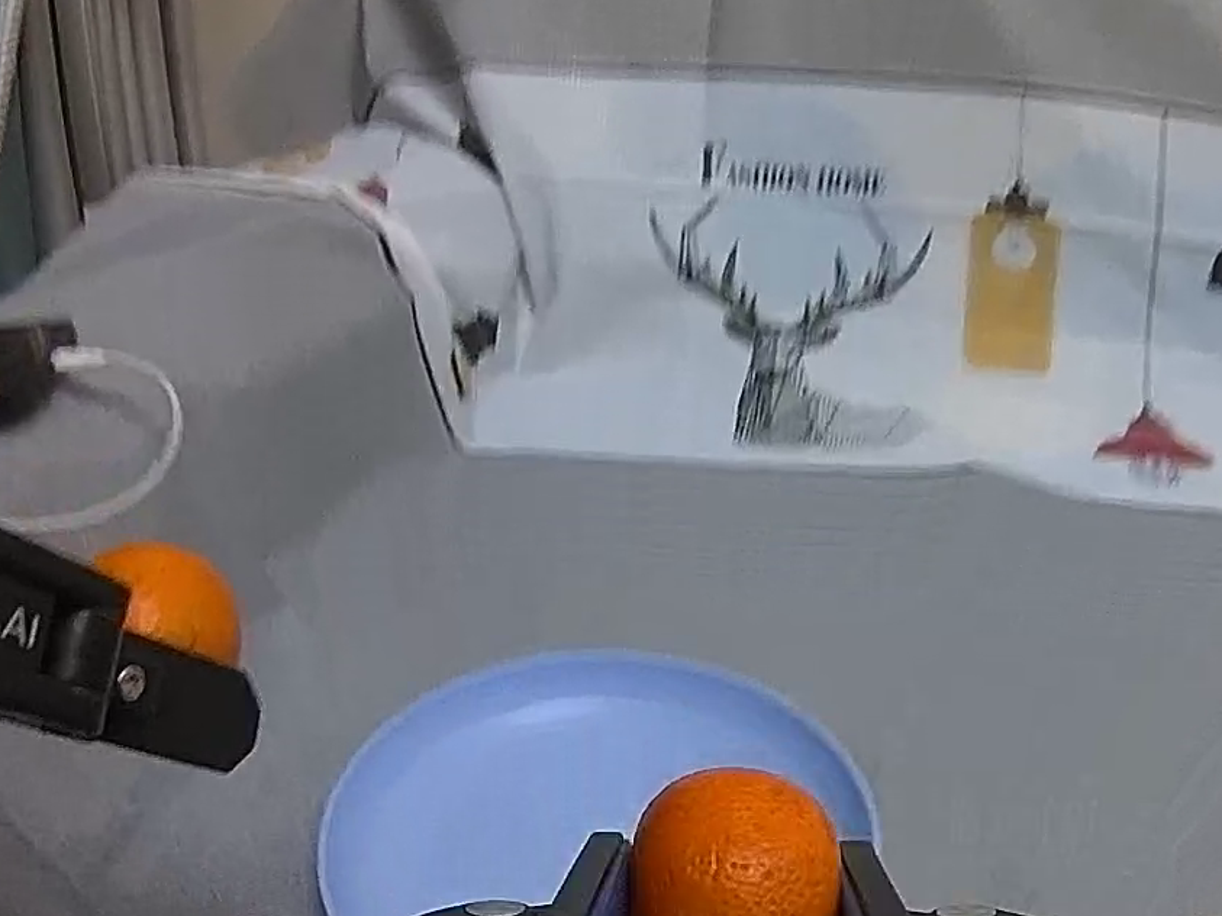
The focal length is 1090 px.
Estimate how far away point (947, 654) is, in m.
0.514
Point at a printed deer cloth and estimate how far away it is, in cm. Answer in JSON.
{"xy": [1125, 151], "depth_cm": 65.8}
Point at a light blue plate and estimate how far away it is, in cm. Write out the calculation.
Pixel: (473, 799)
Opposite edges: (321, 831), (816, 725)
Apparent span = √((816 − 321)² + (831 − 725)²) = 506 px
Physical span ≈ 19.6 cm
Depth = focal length × physical span ÷ apparent span = 1090 × 19.6 ÷ 506 = 42.2 cm
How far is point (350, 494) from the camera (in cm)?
56.0
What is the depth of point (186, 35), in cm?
93.1
